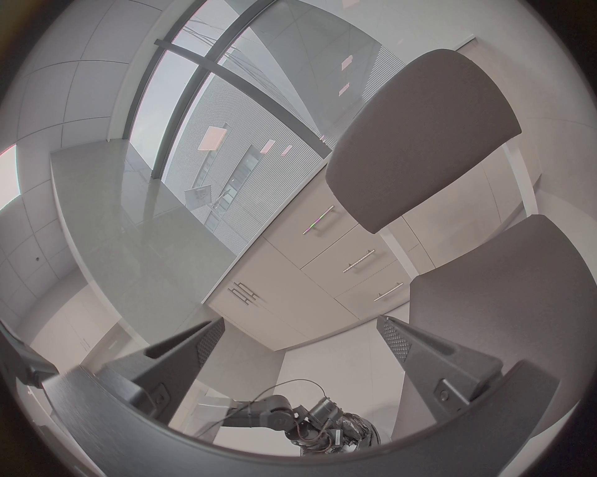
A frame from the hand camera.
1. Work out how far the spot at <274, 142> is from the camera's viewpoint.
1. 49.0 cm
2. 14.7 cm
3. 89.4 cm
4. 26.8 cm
3
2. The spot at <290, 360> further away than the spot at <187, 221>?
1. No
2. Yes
1
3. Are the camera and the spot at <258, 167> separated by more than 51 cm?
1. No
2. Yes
2
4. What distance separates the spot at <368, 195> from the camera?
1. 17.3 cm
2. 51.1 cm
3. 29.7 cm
3
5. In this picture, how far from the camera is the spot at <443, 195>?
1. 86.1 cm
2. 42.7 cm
2
